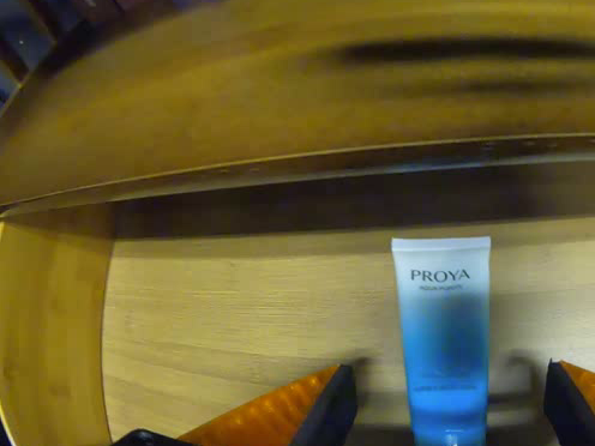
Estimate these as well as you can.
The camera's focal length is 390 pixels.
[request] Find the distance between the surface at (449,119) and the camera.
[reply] around 0.099 m
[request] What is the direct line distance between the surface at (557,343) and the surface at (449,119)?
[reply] around 0.139 m
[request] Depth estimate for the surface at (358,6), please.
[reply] around 0.142 m
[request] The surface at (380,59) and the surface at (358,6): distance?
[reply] around 0.046 m
